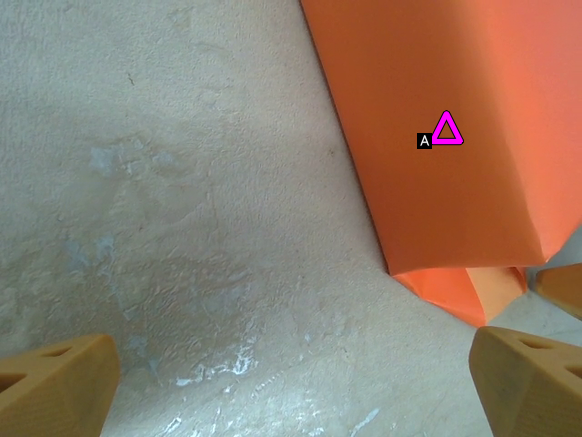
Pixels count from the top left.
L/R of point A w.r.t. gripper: right
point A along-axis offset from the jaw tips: 2.2 in
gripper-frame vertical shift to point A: 1.8 in up
